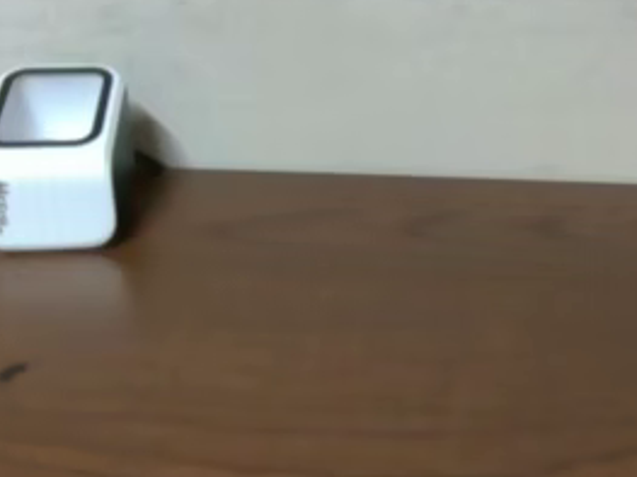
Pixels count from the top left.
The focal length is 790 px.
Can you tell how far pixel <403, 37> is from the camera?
0.568 m.
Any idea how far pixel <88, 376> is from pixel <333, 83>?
0.292 m.
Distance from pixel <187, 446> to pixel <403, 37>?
0.341 m.
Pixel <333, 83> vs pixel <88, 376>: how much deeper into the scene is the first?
0.190 m.
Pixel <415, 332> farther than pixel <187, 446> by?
0.072 m.
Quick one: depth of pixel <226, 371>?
0.400 m.
